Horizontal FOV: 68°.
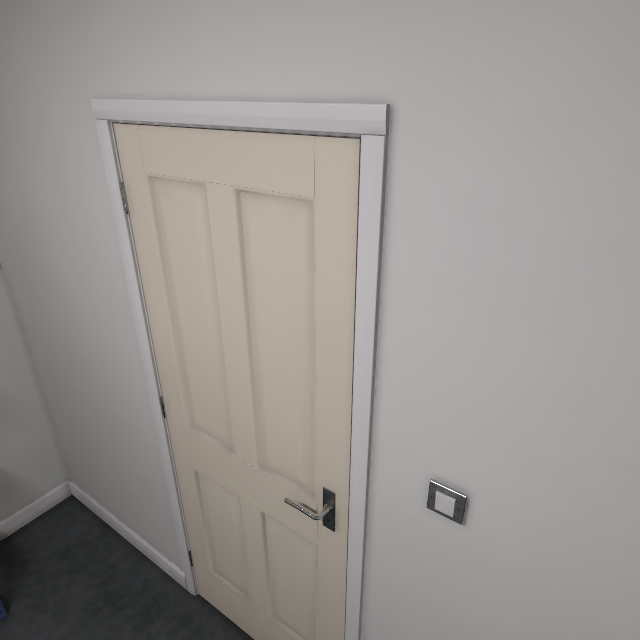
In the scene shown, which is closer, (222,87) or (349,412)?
(222,87)

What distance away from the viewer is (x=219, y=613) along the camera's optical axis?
2.086 metres

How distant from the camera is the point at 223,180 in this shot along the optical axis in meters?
1.117

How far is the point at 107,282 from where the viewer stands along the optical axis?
5.284 feet

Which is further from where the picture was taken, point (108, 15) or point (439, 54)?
point (108, 15)

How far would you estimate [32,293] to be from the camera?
2.022 meters

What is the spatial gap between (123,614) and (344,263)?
2003mm

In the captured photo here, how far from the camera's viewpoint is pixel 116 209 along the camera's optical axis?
1395mm

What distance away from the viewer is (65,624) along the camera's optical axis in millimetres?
2046

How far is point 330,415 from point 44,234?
1.311 meters

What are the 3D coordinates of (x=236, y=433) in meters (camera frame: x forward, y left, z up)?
(1.484, 0.261, -0.355)

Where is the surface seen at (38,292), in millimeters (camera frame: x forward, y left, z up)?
(1981, 1176, 115)

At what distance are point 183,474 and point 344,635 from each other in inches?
31.01

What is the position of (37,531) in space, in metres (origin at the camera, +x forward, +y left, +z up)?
(2.475, 1.474, -1.103)

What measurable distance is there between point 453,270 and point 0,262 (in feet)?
6.839

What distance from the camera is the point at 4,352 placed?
2.218 metres

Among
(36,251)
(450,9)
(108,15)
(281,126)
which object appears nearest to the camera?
(450,9)

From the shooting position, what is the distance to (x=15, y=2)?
52.77 inches

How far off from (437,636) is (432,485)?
1.692ft

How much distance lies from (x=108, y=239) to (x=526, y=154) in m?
1.261

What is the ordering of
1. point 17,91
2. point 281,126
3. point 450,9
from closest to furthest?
point 450,9 → point 281,126 → point 17,91

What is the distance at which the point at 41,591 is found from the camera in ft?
7.153

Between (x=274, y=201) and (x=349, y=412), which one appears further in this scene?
(x=349, y=412)
